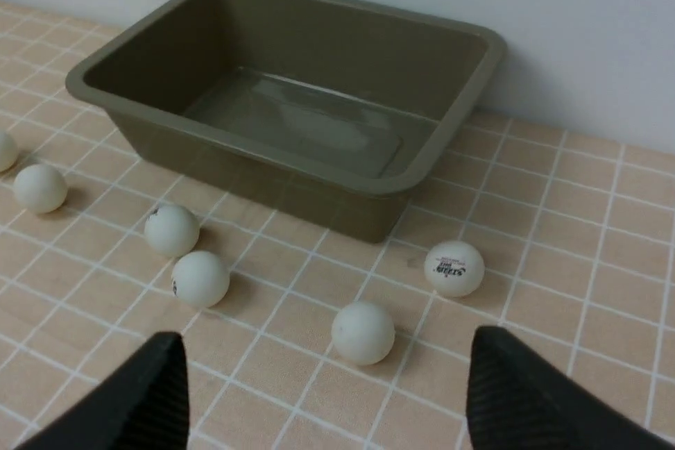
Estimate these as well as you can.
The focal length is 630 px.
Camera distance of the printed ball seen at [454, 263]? Somewhere near 42.4 centimetres.
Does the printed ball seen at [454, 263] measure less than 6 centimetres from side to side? Yep
